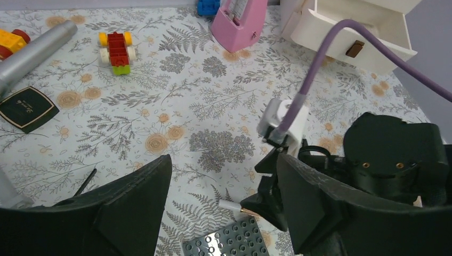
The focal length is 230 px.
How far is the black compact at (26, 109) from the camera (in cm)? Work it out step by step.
Real size ≈ 7.2 cm
Edges: (16, 92), (38, 127)
Apparent size = √((38 − 16)² + (127 − 92)²) = 41 px
Distance = focal length × real size / apparent size = 230 × 7.2 / 41 = 40.4 cm
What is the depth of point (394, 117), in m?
0.191
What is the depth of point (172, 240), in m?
0.361
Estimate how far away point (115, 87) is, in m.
0.456
